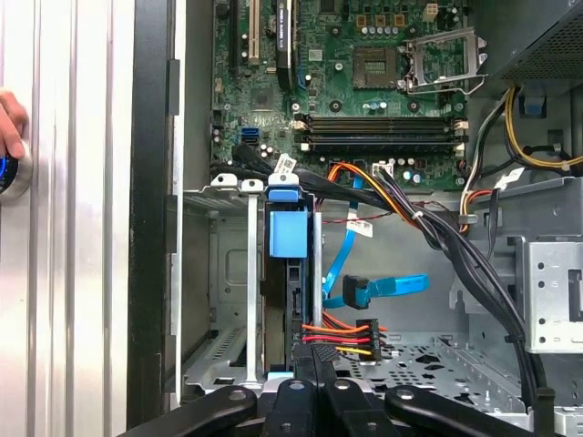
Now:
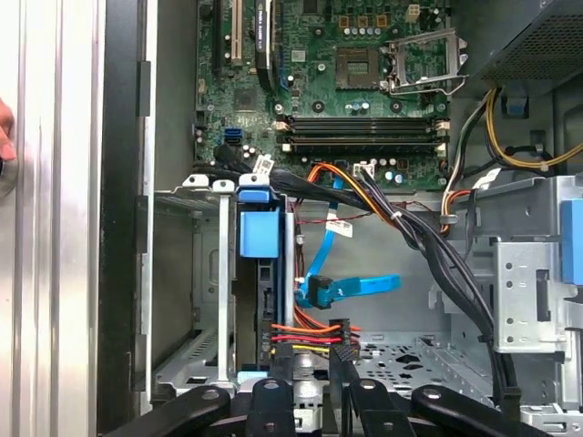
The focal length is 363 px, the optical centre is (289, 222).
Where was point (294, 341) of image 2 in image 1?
[324, 342]
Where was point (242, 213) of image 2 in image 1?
[272, 213]
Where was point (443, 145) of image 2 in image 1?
[461, 144]
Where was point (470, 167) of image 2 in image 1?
[487, 167]
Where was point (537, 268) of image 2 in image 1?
[569, 268]
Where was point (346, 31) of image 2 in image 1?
[364, 30]
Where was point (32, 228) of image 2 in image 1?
[47, 228]
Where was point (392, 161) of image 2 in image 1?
[410, 161]
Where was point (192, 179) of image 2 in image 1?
[221, 179]
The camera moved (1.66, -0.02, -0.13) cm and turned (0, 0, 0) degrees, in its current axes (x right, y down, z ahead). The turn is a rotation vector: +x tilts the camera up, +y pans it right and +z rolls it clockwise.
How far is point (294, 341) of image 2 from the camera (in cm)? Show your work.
Match in image 1: (324, 342)
Lens distortion: small
With the camera's turn undone = (324, 342) rotated by (0, 0, 0) degrees = (324, 342)
Disparity in x = 324 - 294 = 30 px
Pixels from centre = 324 - 289 = 35 px
Depth = (focal length * move right - pixels from centre * move ahead) / disparity = (363 * 1.66 - 35 * (-0.13)) / 30 = (602.58 - (-4.55)) / 30 = 607.13 / 30 = 20.2 cm
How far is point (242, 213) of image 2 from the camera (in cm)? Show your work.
Match in image 1: (272, 213)
Lens distortion: small
With the camera's turn undone = (272, 213) rotated by (0, 0, 0) degrees = (272, 213)
Disparity in x = 272 - 242 = 30 px
Pixels from centre = 272 - 289 = -17 px
Depth = (focal length * move right - pixels from centre * move ahead) / disparity = (363 * 1.66 - (-17) * (-0.13)) / 30 = (602.58 - 2.21) / 30 = 600.37 / 30 = 20.0 cm
